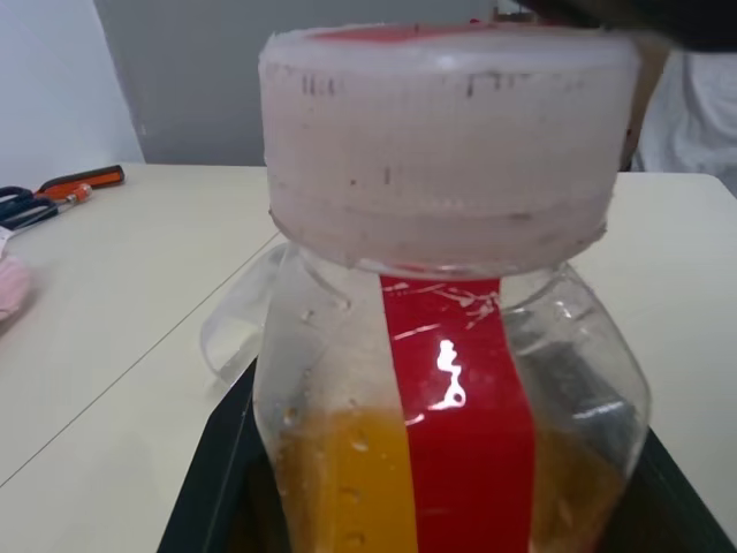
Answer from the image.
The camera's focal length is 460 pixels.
1. Camera distance of pixel (276,507)? A rough figure will do.
About 6 centimeters
2. Distance between pixel (194,399) and pixel (667,469) please
A rough figure will do.
About 22 centimeters
3. what is distance of pixel (42,467) to the camera
A rough figure will do.
About 21 centimeters
4. the camera and pixel (250,492) more than 10 centimeters apart? Answer yes or no.
No
